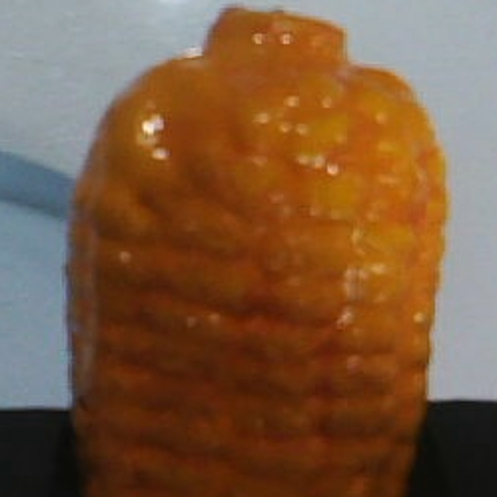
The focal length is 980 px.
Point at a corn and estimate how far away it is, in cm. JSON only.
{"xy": [260, 214], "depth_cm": 9.2}
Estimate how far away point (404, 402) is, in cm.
10.2
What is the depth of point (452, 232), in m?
0.284
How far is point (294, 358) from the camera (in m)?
0.095
